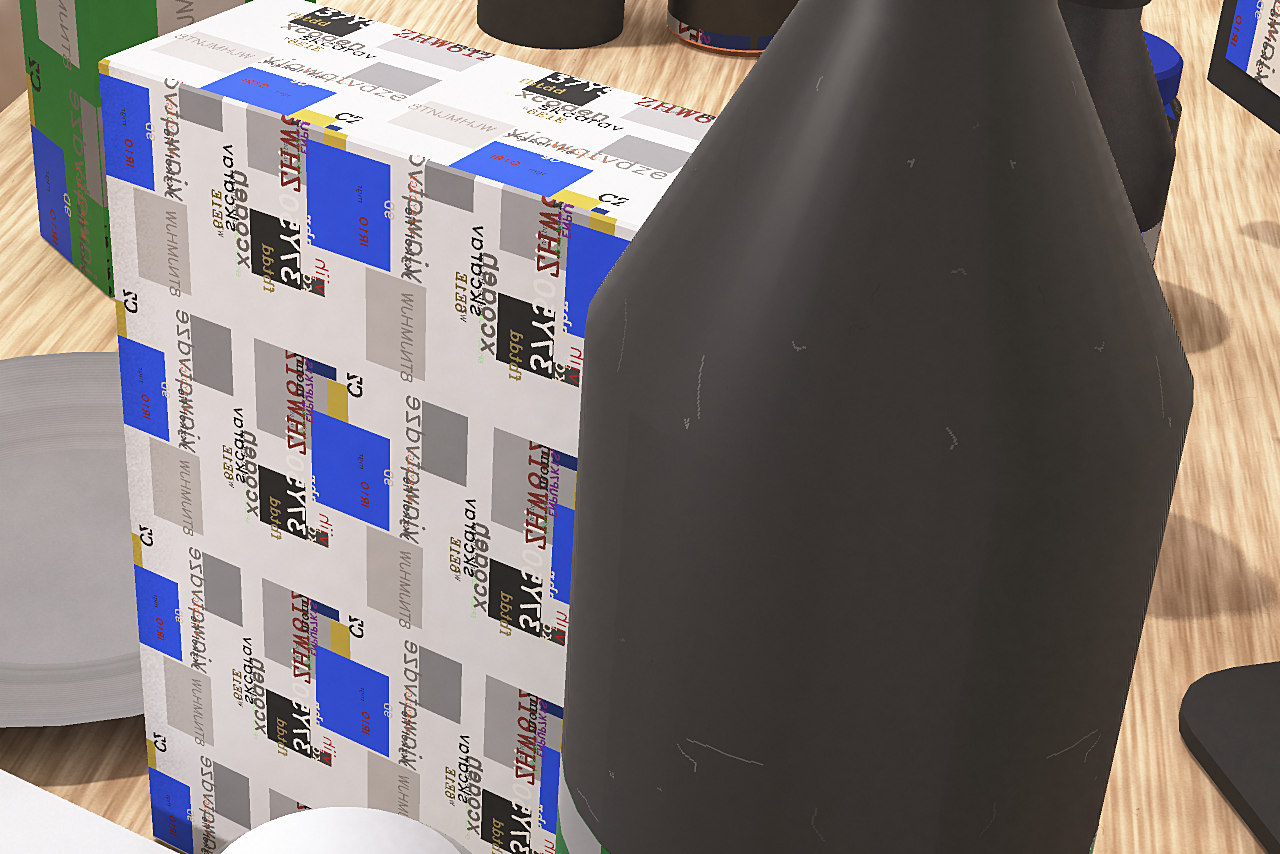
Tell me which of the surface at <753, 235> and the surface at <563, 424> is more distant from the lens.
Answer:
surface at <563, 424>
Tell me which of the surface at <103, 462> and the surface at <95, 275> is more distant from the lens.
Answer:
surface at <95, 275>
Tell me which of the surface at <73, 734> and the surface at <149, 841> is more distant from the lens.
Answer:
surface at <73, 734>
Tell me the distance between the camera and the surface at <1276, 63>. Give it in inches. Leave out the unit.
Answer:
26.4
